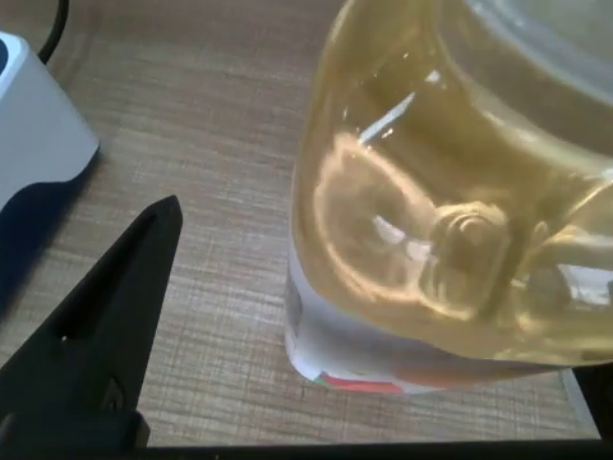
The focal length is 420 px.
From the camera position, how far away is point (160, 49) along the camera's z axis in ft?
0.772

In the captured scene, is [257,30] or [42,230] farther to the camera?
[257,30]

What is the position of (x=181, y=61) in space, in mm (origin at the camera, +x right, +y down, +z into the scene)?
(-70, -95, 234)

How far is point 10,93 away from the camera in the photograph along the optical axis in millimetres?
148

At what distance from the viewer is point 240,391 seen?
17.0 centimetres

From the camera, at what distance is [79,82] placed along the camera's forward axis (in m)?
0.224

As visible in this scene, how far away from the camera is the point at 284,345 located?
0.178 m

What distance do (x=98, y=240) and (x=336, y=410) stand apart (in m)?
0.129

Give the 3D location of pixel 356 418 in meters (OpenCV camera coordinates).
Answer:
(0.021, 0.077, 0.170)

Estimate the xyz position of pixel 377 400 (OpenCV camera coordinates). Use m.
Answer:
(0.030, 0.071, 0.173)

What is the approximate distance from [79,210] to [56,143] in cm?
3.4

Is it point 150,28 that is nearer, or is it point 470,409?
point 470,409

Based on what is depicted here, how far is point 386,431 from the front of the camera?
16.9 cm

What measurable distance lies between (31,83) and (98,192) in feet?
0.192

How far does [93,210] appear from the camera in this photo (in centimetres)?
19.6

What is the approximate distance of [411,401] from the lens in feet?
0.572

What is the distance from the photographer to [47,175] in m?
0.176

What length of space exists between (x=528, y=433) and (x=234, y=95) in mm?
216

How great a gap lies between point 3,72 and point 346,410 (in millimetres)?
181

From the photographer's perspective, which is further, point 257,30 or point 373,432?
point 257,30

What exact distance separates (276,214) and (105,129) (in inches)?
3.93
